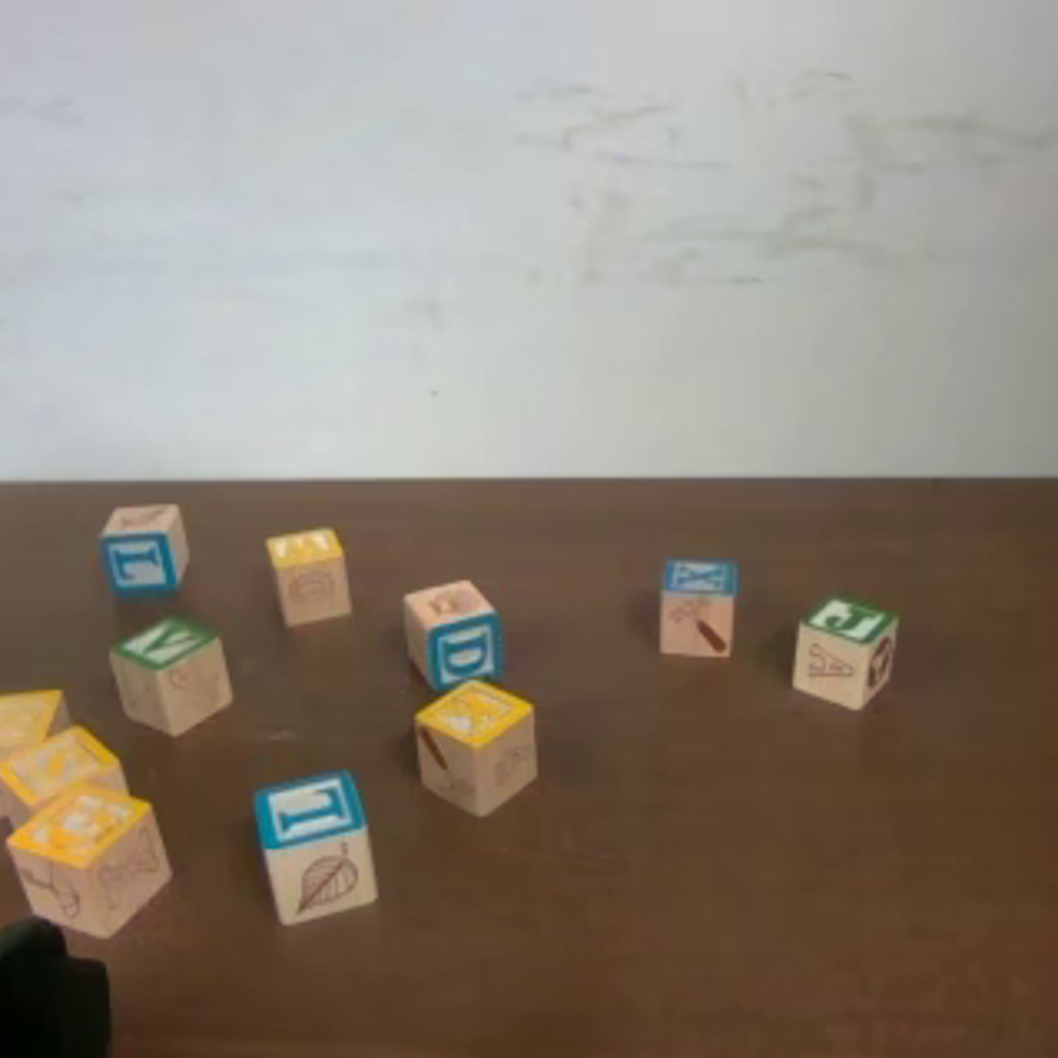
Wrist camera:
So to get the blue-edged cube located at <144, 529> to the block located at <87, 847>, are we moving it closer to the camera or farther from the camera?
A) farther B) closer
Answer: B)
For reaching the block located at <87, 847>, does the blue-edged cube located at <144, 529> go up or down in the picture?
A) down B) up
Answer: A)
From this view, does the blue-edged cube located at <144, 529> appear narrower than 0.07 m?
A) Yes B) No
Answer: A)
